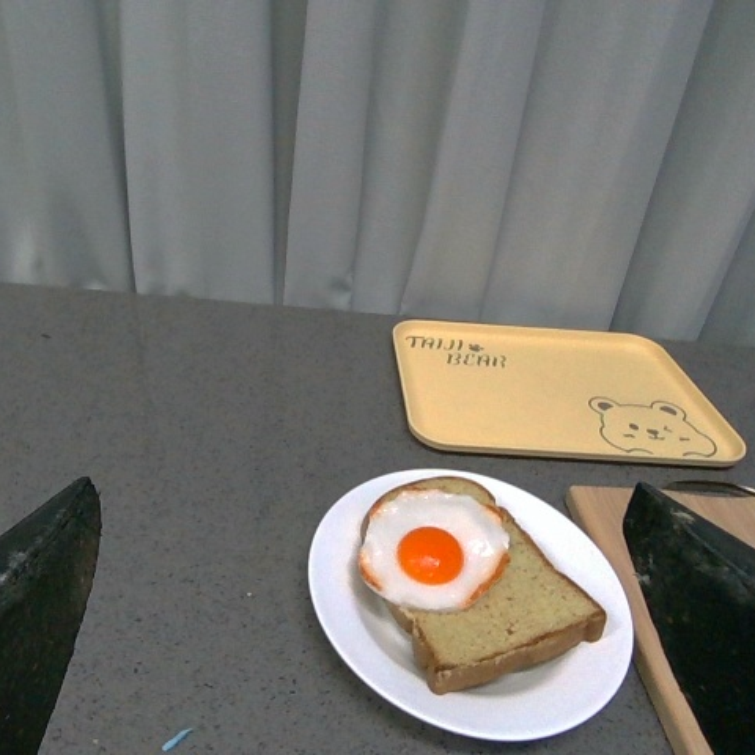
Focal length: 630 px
Not the length, the width: how wide is the plate seen at 549,699? Tell me briefly. Answer: I'd put it at 19.4 centimeters.
the fried egg, width
Tell me briefly. Answer: Around 8.7 centimeters across.
